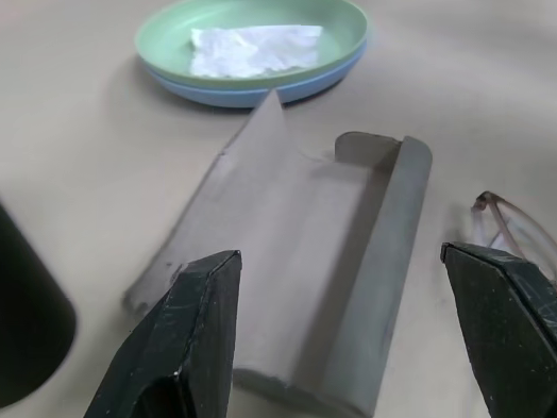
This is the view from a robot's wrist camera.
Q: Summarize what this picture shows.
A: A pale tabletop holds a grey sheet-like object with a curled edge between two dark gripper fingers, with a green plate stacked on a blue one behind it, a dark rounded object at the left and a thin-framed item at the right.
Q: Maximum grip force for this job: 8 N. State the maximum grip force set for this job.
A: 8 N
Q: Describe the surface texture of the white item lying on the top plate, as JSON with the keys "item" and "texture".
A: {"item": "white item on the top plate", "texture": "crumpled and wrinkled"}
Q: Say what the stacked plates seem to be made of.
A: They seem to be made of plastic.
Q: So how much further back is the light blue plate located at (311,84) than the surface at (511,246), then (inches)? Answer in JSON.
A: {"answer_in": 3.4}
